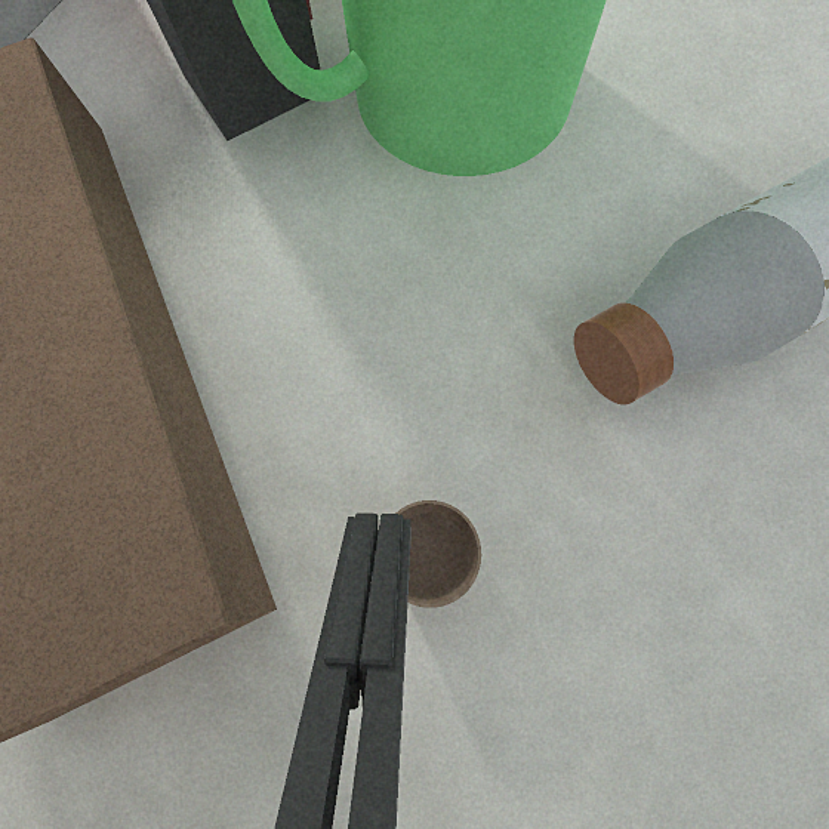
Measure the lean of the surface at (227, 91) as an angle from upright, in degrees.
0

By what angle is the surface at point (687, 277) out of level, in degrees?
32

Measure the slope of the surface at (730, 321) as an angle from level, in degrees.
39

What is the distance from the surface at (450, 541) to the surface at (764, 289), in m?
0.12

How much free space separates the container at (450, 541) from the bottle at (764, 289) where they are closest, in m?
0.06

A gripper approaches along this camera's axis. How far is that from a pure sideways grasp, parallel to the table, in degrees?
73

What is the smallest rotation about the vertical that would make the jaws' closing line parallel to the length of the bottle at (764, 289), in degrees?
32

